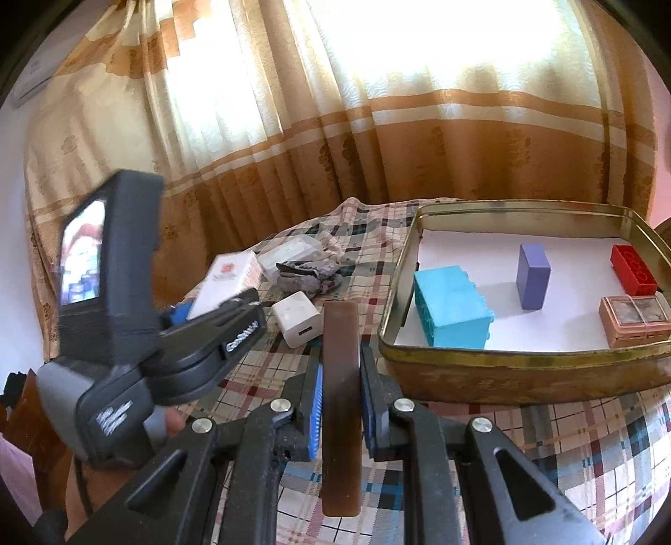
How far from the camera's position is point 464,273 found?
17.5cm

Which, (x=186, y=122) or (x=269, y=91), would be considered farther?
(x=186, y=122)

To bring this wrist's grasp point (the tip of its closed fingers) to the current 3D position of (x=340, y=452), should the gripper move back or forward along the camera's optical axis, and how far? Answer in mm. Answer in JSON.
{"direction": "back", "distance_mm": 42}

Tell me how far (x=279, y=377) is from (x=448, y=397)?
12.8cm

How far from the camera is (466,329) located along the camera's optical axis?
5.54 inches

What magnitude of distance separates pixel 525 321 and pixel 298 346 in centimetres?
18.7

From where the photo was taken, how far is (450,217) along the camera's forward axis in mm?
254

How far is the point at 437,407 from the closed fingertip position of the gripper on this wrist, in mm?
71

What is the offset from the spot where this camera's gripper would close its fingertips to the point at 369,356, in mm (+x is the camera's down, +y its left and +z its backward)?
(-7, -13, 20)

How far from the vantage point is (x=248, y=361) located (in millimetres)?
217

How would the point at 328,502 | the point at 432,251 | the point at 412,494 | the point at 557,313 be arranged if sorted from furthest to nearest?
the point at 432,251, the point at 557,313, the point at 328,502, the point at 412,494

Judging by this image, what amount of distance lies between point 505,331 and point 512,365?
0.071 m

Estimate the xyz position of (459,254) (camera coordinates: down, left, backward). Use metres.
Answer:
(-0.035, -0.123, -0.241)

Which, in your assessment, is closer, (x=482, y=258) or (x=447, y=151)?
(x=482, y=258)

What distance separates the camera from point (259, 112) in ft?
2.021

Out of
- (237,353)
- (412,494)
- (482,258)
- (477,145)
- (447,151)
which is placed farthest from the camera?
(447,151)

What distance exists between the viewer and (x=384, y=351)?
131mm

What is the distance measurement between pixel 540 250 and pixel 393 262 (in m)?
0.158

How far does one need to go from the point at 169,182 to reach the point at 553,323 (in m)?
1.361

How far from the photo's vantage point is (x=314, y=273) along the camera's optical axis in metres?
0.251

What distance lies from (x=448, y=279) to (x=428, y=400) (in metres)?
0.085

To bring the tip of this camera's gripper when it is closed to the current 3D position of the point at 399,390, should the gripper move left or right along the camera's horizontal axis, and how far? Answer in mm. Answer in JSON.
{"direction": "right", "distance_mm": 22}

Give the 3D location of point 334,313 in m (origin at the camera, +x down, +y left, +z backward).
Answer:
(0.011, 0.001, -0.118)

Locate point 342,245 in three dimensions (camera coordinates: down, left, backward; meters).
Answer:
(-0.059, -0.006, -0.347)

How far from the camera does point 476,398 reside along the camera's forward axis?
12.5cm

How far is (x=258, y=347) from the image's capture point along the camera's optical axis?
0.228 metres

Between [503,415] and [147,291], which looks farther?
[503,415]
